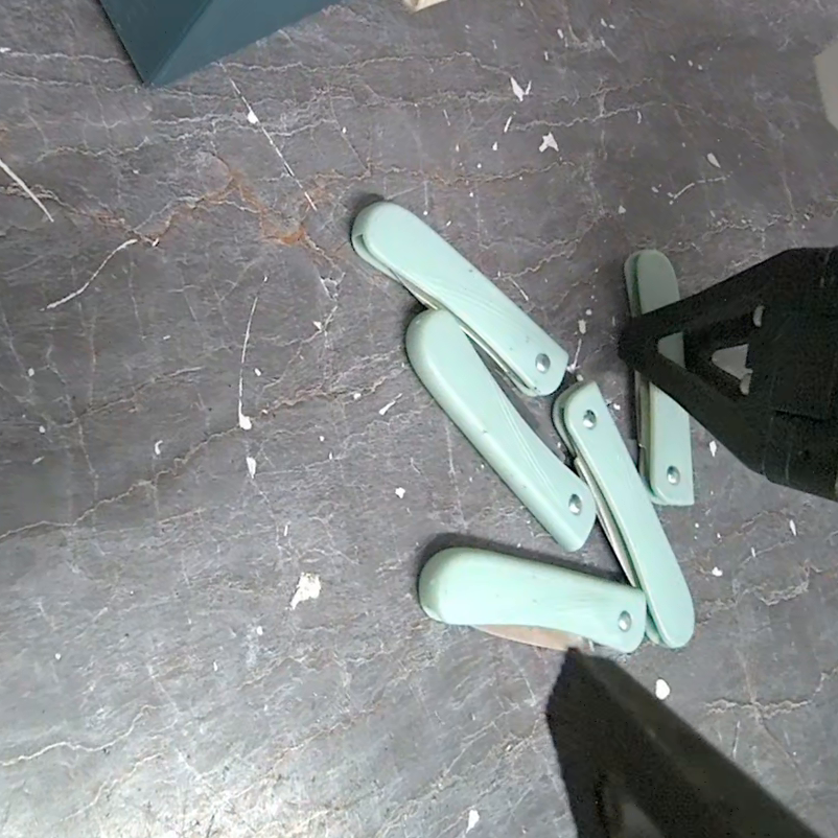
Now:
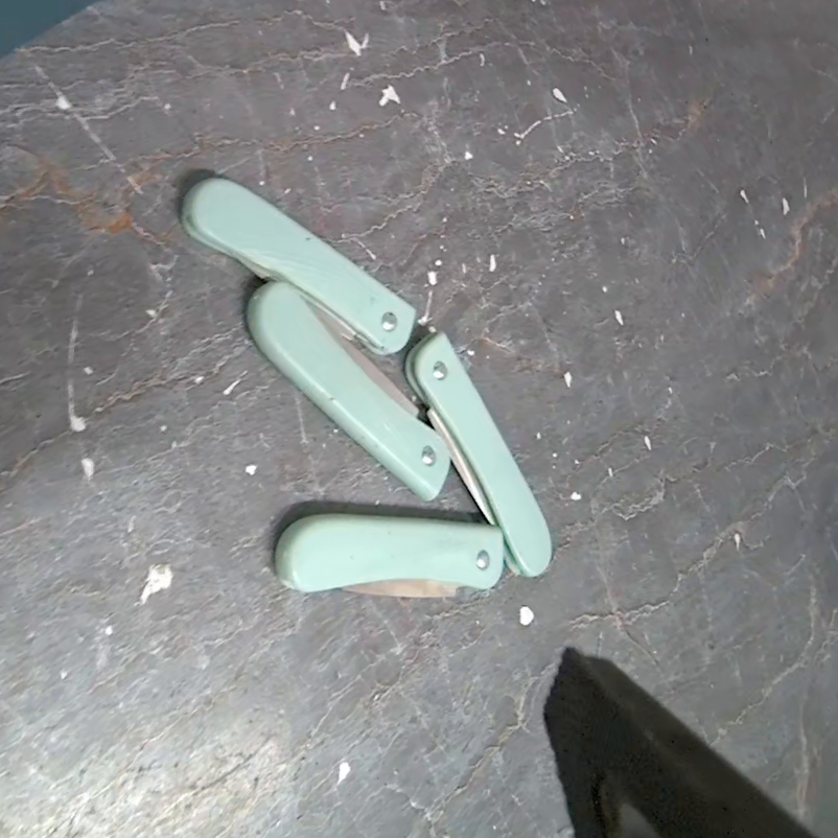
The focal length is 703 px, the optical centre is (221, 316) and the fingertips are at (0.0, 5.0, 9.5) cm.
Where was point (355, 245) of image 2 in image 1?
[510, 284]
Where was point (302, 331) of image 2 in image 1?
[460, 362]
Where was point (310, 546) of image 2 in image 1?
[454, 579]
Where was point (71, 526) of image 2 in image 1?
[232, 520]
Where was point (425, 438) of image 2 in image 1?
[572, 486]
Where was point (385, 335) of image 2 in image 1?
[537, 376]
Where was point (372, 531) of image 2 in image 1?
[515, 573]
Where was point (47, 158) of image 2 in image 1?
[235, 166]
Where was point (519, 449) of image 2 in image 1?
[663, 513]
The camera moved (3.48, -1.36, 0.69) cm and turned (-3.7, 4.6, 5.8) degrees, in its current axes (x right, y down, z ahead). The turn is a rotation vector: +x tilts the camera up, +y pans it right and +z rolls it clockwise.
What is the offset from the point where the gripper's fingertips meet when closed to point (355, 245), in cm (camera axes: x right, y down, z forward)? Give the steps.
In image 1: (510, 284)
Lens distortion: small
Without the rotation = (510, 284) rotated by (3.7, -4.6, -5.8) degrees = (441, 214)
Parallax in x = 441 - 355 = 86 px
Pixels from centre = 441 - 221 = 220 px
Depth = (focal length * move right - pixels from centre * move ahead) / parallax = (703 * 3.48 - 220 * 0.69) / 86 = (2446.44 - 151.8) / 86 = 2294.64 / 86 = 26.7 cm
Right of the camera ≈ 5.1 cm
Down from the camera ≈ -2.5 cm
Offset = (right, down, depth) - fingertips = (5.1, -2.5, 26.7) - (0.0, 5.0, 9.5) = (5.1, -7.5, 17.2) cm
Between the fingers? no
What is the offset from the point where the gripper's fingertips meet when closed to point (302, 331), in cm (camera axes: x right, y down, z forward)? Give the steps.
In image 1: (460, 362)
Lens distortion: small
Without the rotation = (460, 362) rotated by (3.7, -4.6, -5.8) degrees = (399, 295)
Parallax in x = 399 - 302 = 97 px
Pixels from centre = 399 - 221 = 178 px
Depth = (focal length * move right - pixels from centre * move ahead) / parallax = (703 * 3.48 - 178 * 0.69) / 97 = (2446.44 - 122.82) / 97 = 2323.62 / 97 = 24.0 cm
Right of the camera = (x - centre x) * depth / focal length = (302 - 221) * 24.0 / 703 = 2.8 cm
Down from the camera = (y - centre y) * depth / focal length = (331 - 316) * 24.0 / 703 = 0.5 cm
Offset = (right, down, depth) - fingertips = (2.8, 0.5, 24.0) - (0.0, 5.0, 9.5) = (2.8, -4.5, 14.5) cm
Between the fingers? no
